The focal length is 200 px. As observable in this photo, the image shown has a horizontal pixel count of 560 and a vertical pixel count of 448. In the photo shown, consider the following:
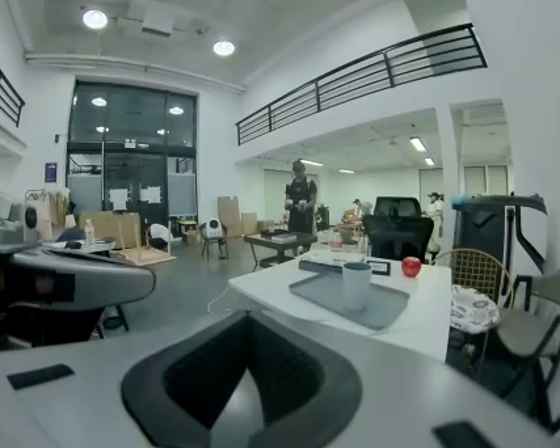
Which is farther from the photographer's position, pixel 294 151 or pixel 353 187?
pixel 353 187

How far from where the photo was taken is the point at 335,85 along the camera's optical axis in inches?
135.33

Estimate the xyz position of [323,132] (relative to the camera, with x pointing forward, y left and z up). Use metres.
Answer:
(3.663, -0.874, 1.754)

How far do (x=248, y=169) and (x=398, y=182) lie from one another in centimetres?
474.0

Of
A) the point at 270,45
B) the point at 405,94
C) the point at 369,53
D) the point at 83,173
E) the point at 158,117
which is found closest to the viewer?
the point at 405,94

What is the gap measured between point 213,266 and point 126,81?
17.597ft

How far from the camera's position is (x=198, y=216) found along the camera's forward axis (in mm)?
5314

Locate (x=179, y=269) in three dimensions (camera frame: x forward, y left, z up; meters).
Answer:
(2.890, 1.605, -0.748)

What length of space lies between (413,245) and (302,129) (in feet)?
11.399

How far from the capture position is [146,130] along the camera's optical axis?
426.6 cm

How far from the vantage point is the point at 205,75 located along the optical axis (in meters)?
4.728

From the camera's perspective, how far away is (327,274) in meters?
0.795

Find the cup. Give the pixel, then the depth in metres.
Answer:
(354, 286), 0.502 metres

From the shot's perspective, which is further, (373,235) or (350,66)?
(350,66)

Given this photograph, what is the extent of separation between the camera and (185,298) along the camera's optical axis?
1973 mm

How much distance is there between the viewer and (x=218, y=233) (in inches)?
139.61

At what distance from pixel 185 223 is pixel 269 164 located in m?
3.482

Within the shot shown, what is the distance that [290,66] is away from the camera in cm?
417.4
